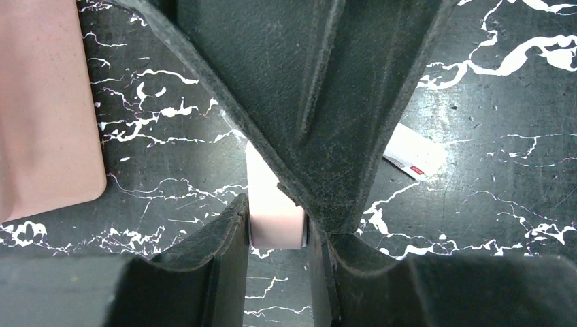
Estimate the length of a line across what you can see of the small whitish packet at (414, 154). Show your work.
True span ≈ 2.8 cm
Edge pixels: (405, 172), (424, 137)
Apparent span = √((424 − 405)² + (172 − 137)²) = 40 px
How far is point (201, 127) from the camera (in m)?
0.249
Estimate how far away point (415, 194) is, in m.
0.212
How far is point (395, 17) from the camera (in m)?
0.070
